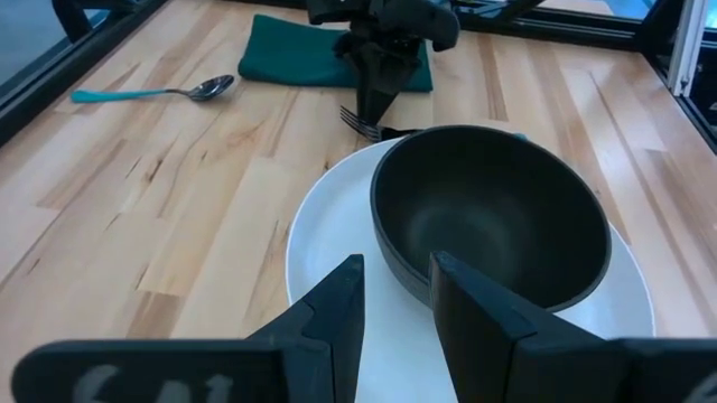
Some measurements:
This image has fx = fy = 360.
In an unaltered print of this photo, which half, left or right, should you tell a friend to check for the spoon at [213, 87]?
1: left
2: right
1
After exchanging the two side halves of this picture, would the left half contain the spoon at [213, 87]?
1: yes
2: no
2
